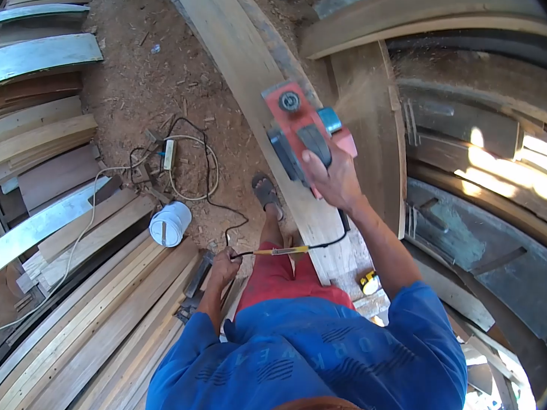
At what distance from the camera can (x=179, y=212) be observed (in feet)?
3.709

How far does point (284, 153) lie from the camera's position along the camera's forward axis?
17.88 inches

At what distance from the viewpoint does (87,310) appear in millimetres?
679

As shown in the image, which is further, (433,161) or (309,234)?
(433,161)

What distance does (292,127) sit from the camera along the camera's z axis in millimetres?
415

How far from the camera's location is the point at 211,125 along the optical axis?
110.9 centimetres

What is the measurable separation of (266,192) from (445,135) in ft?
2.869

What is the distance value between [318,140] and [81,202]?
1322 millimetres

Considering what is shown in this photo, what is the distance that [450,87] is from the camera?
432 millimetres

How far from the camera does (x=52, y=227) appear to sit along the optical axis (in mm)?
748

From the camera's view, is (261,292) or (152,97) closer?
(261,292)

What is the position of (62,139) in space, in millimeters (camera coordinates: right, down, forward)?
(-1141, -362, 825)

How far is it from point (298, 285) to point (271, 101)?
50.4 centimetres

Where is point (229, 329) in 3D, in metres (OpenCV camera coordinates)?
(-0.113, 0.343, 0.558)

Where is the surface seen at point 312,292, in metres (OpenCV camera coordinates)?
(0.118, 0.251, 0.628)

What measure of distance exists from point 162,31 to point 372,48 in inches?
43.21

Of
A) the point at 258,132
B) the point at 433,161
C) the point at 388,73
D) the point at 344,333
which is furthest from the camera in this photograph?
the point at 433,161

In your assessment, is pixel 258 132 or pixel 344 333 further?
pixel 258 132

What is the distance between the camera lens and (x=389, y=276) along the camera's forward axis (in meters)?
0.377

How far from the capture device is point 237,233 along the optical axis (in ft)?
4.307

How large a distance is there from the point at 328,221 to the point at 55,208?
4.264 feet

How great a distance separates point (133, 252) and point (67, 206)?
0.482 m

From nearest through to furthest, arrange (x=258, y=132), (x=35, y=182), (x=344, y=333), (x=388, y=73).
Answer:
(x=344, y=333) < (x=258, y=132) < (x=388, y=73) < (x=35, y=182)
